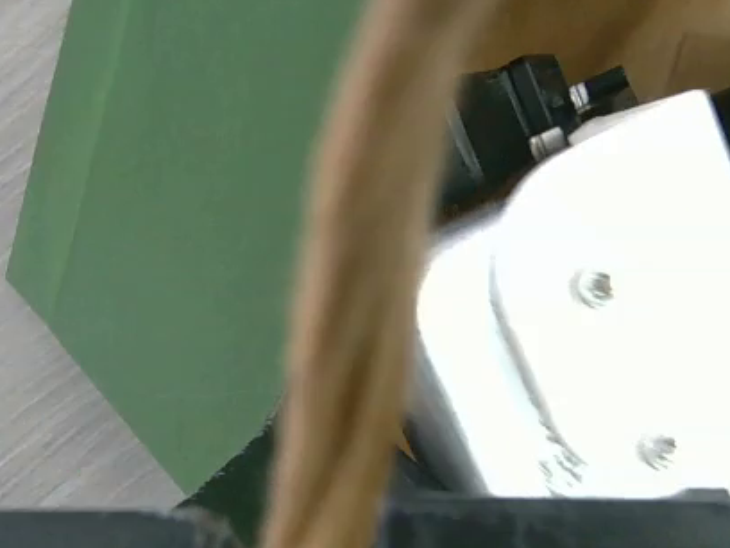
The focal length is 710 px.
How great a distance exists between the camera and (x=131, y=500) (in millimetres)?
405

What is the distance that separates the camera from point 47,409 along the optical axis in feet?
1.33

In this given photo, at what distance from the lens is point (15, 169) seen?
394 millimetres

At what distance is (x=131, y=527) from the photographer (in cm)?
3.2

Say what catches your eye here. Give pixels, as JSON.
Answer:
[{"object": "green panel", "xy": [197, 137]}]

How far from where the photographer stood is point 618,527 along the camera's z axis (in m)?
0.03

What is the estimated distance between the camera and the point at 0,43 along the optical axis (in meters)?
0.39
